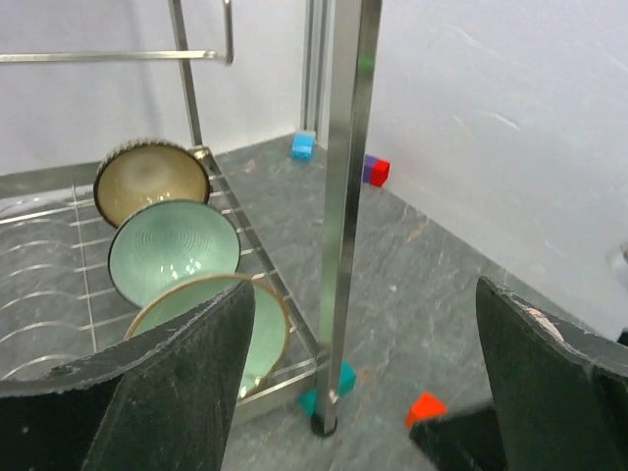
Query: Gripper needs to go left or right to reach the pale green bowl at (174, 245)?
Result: left
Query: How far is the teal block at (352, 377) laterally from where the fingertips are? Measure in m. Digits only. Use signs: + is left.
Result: 0.013
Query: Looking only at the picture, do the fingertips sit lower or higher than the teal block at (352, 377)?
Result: higher
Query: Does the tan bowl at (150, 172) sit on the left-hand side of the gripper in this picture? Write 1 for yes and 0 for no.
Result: 1
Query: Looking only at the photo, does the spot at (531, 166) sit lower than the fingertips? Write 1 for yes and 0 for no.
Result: 0
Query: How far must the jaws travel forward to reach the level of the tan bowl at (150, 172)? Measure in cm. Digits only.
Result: 27.4
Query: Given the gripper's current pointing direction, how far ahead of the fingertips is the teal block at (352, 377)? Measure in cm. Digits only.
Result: 6.7
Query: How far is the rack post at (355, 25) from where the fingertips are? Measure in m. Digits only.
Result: 0.097
